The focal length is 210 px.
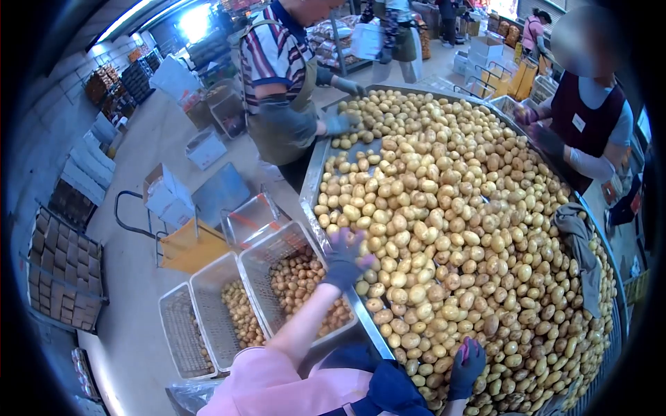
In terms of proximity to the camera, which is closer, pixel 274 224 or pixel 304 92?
pixel 304 92

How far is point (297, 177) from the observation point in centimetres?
105.9

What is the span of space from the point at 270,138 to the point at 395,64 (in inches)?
59.27

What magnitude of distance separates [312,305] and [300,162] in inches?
28.72

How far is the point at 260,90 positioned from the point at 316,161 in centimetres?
32.8

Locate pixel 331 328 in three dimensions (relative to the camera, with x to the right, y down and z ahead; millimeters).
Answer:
(-9, 593, 881)

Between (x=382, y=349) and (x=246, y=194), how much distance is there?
1.378 m

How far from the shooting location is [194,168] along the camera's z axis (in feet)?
6.883

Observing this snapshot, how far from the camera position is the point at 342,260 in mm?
487

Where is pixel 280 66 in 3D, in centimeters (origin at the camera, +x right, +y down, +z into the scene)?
(-14.6, -37.7, 49.3)

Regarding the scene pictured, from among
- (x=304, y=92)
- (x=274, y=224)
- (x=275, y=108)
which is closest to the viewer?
(x=275, y=108)

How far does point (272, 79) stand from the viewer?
524 millimetres

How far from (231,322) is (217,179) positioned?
3.943 ft

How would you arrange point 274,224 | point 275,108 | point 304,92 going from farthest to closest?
point 274,224
point 304,92
point 275,108

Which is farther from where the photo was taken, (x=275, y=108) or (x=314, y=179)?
(x=314, y=179)

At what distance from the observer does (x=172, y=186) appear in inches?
53.16

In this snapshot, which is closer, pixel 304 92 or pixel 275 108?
pixel 275 108

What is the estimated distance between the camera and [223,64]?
174.2 cm

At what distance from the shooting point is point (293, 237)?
3.401 ft

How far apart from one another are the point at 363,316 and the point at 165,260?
41.66 inches

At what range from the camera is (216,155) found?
2075 mm

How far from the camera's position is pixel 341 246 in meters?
0.519

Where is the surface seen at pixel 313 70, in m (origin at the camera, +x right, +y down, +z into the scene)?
(-0.072, -0.479, 0.671)
